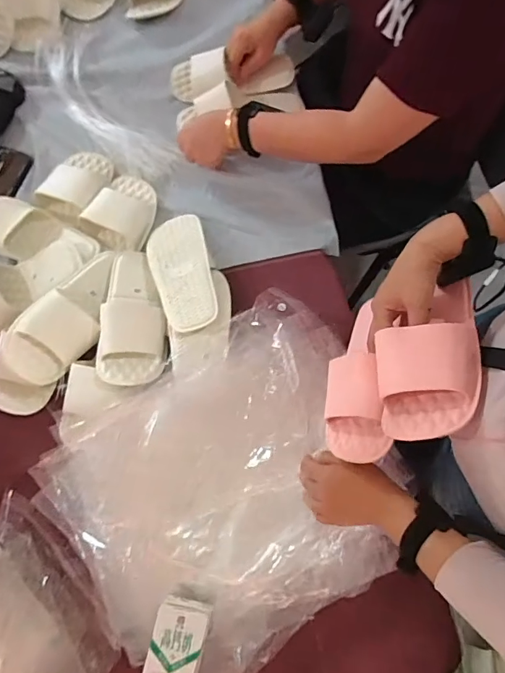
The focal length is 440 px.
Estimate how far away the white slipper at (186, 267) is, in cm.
70.6
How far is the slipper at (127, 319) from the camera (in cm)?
68.0
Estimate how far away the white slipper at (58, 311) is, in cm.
66.9
